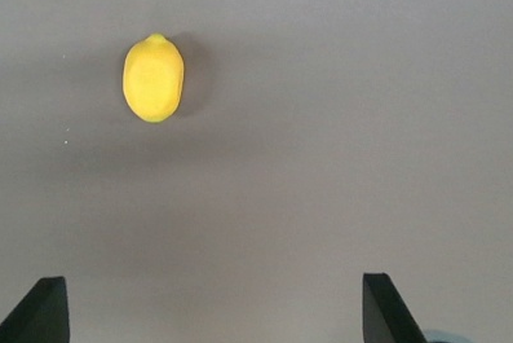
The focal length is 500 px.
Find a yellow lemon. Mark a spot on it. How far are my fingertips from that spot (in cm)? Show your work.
Where the fingertips would meet: at (215, 284), depth: about 16.4 cm
Yellow lemon: at (155, 67), depth: about 49.7 cm
Forward = object depth - fingertip depth = 49.7 - 16.4 = 33.3 cm
Right of the fingertips: about -8.2 cm
Down from the fingertips: about -9.3 cm
Distance = sqrt(forward^2 + right^2 + down^2) = sqrt(33.3^2 + (-8.2)^2 + (-9.3)^2) = 35.5 cm
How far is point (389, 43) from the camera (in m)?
0.532
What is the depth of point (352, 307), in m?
0.606
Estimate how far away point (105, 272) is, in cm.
60.5
